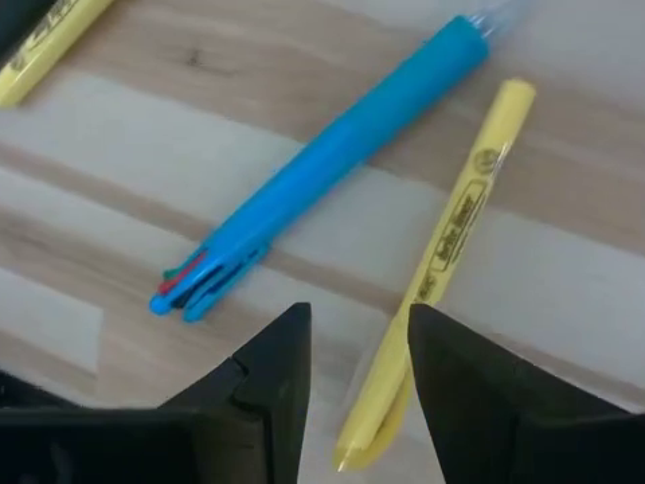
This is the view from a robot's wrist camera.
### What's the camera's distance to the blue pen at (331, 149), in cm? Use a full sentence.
The depth of the blue pen at (331, 149) is 12.0cm.

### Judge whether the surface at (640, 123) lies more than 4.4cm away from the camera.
Yes

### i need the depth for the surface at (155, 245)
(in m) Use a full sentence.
The surface at (155, 245) appears at a camera distance of 0.155m.

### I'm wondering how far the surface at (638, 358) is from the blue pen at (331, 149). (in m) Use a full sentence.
From the blue pen at (331, 149) to the surface at (638, 358) it is 0.109m.

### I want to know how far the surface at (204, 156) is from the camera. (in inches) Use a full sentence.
Seen from the camera, the surface at (204, 156) lies at a depth of 5.5in.

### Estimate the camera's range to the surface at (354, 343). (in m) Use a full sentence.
Relative to the camera, the surface at (354, 343) sits at a depth of 0.149m.

